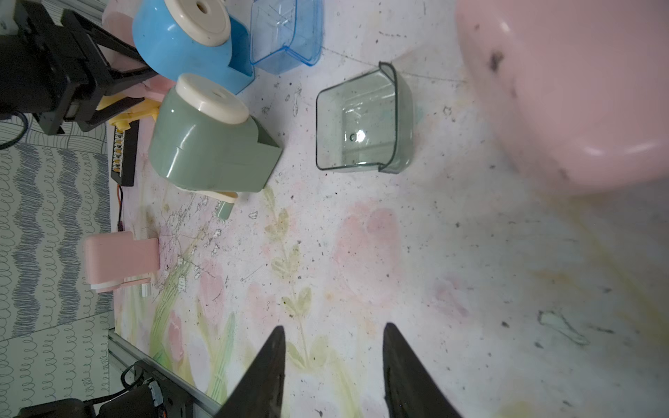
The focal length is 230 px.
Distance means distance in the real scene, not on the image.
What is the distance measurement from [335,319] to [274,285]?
71 mm

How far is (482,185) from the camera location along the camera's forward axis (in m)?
0.127

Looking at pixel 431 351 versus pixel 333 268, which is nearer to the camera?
pixel 431 351

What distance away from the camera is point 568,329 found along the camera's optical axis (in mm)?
108

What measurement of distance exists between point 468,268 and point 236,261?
22.2cm

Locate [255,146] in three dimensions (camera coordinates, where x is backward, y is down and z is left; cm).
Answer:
(-18.8, -4.3, 6.1)

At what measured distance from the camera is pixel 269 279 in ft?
0.744

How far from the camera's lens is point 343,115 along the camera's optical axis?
6.95 inches

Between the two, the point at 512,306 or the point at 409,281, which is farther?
the point at 409,281

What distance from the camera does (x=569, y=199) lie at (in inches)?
4.24

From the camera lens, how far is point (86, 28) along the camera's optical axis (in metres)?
0.217

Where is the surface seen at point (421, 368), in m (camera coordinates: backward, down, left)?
(-0.071, 0.046, -0.027)

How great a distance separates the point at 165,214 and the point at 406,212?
0.373m

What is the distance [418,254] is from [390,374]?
0.251ft

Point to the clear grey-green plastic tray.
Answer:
(362, 120)

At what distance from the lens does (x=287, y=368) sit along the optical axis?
0.700 feet

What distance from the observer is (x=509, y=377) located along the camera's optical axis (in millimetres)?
121

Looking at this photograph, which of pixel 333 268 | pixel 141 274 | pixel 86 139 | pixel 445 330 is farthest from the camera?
pixel 86 139
